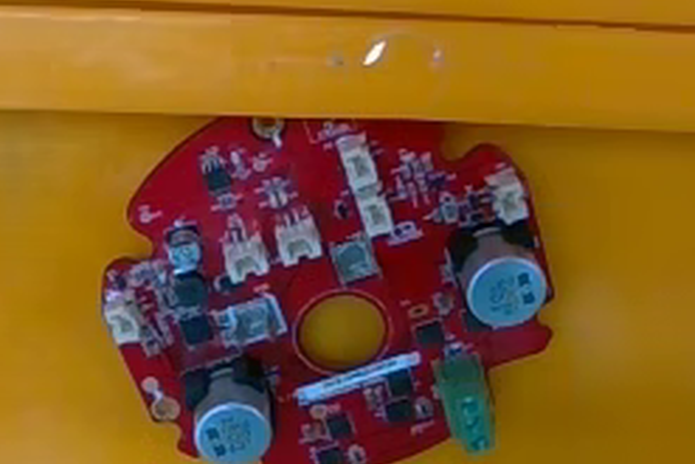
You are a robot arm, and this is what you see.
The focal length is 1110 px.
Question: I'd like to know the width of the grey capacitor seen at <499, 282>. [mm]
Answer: The breadth of the grey capacitor seen at <499, 282> is about 18 millimetres.

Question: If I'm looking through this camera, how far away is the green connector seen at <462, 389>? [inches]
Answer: The green connector seen at <462, 389> is at a depth of 9.3 inches.

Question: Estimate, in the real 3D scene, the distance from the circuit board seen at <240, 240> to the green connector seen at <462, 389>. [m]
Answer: A straight line from the circuit board seen at <240, 240> to the green connector seen at <462, 389> would be 0.057 metres long.

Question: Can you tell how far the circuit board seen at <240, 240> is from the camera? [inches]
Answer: The estimated depth of the circuit board seen at <240, 240> from the camera is 8.8 inches.

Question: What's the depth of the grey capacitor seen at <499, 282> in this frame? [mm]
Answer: From the viewpoint of this photo, the grey capacitor seen at <499, 282> is 218 millimetres away.

